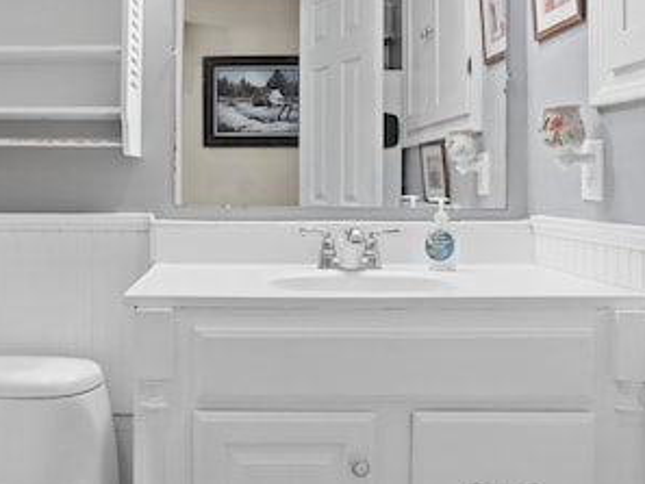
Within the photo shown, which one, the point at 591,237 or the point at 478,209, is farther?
the point at 478,209

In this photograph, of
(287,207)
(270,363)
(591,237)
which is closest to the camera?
(270,363)

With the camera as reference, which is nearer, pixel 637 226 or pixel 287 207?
pixel 637 226

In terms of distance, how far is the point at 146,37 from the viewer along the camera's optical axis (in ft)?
6.19

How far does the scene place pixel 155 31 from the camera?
1.89m

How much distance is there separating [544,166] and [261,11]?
0.78 metres

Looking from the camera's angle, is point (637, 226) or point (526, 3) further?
point (526, 3)

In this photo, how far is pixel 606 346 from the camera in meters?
1.41

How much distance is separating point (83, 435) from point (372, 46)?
1.13 m

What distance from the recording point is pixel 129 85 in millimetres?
1722

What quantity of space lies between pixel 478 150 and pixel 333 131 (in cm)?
36

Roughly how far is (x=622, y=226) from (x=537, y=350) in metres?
0.30

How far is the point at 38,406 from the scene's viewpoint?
1643mm

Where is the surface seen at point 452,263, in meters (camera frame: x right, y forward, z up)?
(0.30, 1.88, -0.05)

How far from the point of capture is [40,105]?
73.3 inches

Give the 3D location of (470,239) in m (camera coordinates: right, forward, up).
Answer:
(0.36, 1.96, 0.01)

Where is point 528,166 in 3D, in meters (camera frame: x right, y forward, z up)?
(0.51, 2.00, 0.20)

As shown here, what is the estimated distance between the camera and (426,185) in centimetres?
195

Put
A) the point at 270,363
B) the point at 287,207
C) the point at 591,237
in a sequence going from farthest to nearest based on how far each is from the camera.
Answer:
the point at 287,207 > the point at 591,237 > the point at 270,363

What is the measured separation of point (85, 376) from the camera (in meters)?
1.70

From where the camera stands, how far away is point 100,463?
5.48 ft

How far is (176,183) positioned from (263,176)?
0.72 ft

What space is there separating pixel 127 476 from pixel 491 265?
1.05 m
